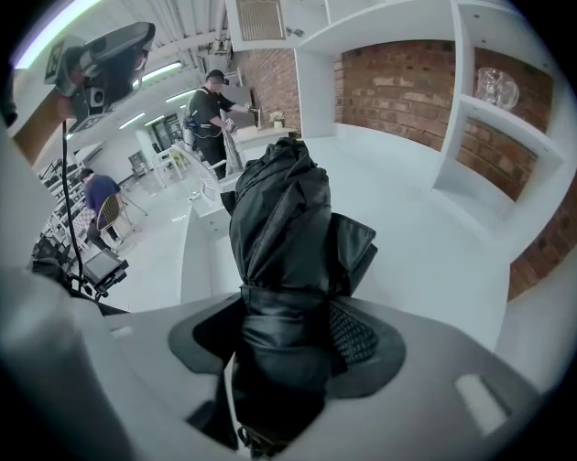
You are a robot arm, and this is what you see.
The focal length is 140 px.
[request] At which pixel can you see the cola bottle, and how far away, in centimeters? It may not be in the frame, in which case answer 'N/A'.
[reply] N/A
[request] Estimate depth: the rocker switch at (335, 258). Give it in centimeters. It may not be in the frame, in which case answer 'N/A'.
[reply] N/A
